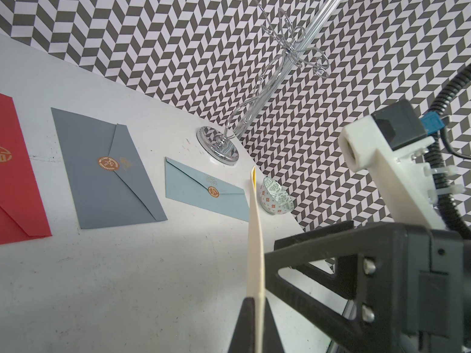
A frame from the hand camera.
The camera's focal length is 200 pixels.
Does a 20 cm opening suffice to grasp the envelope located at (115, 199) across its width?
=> yes
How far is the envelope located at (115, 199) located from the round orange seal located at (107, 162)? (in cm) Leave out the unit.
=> 7.3
